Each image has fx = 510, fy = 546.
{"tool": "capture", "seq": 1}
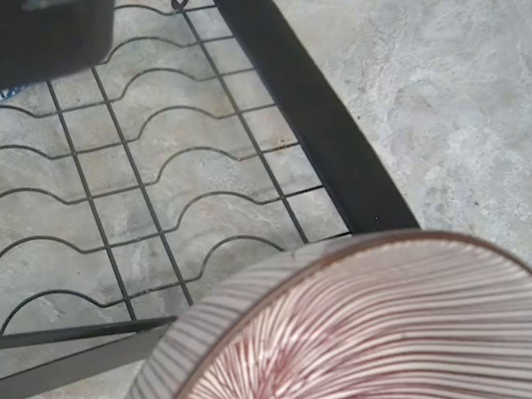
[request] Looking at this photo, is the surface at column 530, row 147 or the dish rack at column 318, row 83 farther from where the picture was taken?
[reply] The surface at column 530, row 147.
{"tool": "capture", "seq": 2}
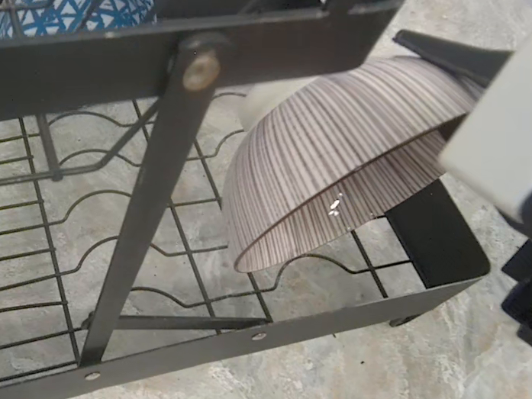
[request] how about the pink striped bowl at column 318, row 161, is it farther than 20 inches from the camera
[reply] Nope.
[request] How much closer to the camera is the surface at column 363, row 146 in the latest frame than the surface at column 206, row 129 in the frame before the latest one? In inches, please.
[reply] 8 inches.
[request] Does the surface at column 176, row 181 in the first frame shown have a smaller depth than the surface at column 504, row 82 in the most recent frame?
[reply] Nope.
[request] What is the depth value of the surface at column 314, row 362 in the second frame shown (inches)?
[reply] 14 inches.
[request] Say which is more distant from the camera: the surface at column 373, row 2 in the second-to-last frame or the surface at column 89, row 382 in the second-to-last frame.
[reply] The surface at column 373, row 2 in the second-to-last frame.
